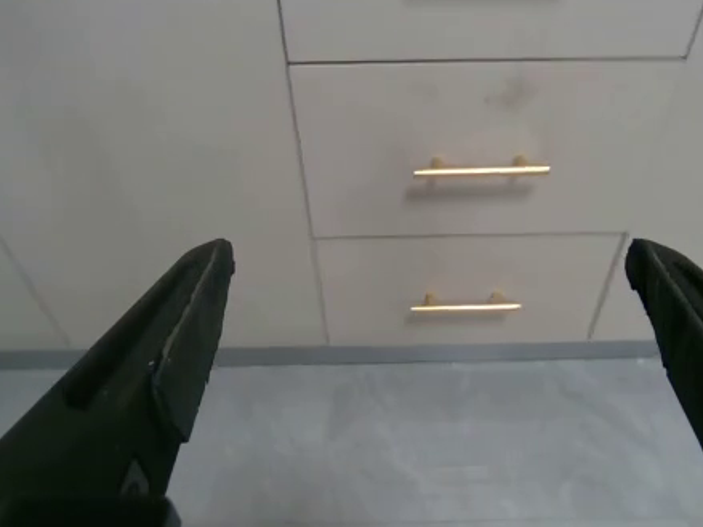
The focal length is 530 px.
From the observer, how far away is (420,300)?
825mm

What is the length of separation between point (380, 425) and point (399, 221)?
32.4 centimetres

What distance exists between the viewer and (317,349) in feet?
2.971

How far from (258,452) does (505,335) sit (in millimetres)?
437

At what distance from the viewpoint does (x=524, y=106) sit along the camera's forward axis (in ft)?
1.909

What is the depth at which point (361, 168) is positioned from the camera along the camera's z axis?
653 millimetres

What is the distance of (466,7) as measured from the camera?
1.681 feet

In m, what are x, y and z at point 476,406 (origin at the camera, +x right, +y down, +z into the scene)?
(0.199, 0.227, 0.820)

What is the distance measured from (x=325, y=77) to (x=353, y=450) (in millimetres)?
528

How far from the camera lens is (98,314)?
0.875 metres

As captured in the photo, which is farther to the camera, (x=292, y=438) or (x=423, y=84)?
(x=292, y=438)

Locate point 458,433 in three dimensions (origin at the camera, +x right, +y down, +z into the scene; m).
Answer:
(0.166, 0.261, 0.796)

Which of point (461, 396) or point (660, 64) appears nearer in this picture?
point (660, 64)

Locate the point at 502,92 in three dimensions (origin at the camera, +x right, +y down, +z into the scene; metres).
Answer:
(0.168, -0.191, 0.571)

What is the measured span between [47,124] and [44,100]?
0.031 metres

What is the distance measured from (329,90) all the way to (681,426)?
729 millimetres

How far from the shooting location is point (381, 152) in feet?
2.081

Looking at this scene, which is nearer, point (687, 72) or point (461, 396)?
point (687, 72)

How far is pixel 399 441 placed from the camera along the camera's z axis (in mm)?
794

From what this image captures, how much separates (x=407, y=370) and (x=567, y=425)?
0.265m

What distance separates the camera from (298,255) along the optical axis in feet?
2.508
